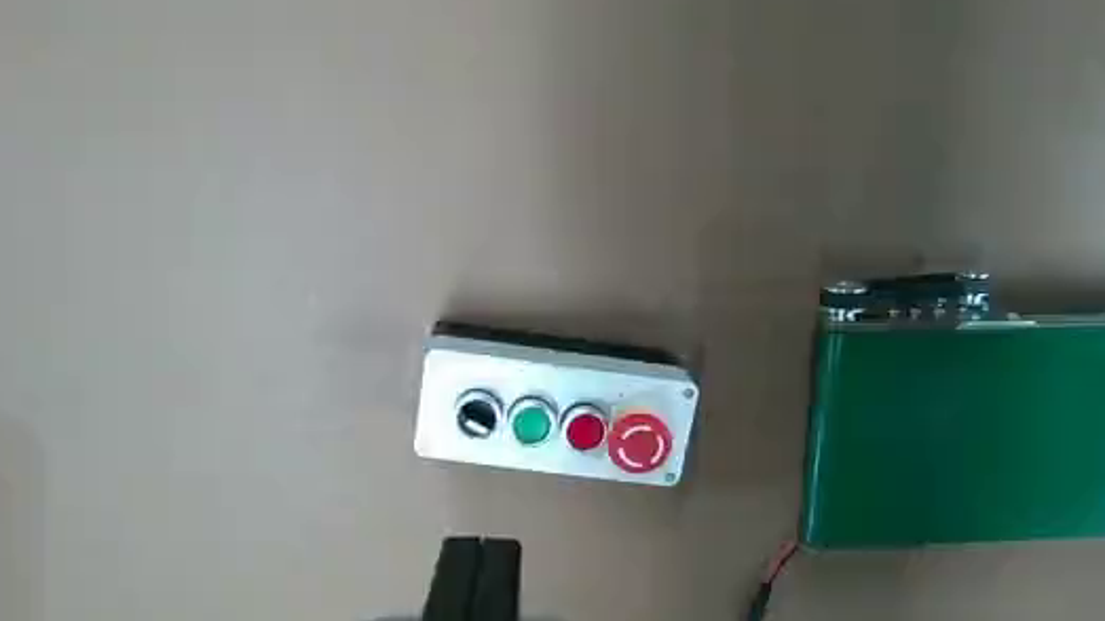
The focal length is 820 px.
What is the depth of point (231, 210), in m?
0.531
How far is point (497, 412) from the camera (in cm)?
49.7
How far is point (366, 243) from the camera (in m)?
0.542
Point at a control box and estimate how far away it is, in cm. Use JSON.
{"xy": [516, 400], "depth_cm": 50.4}
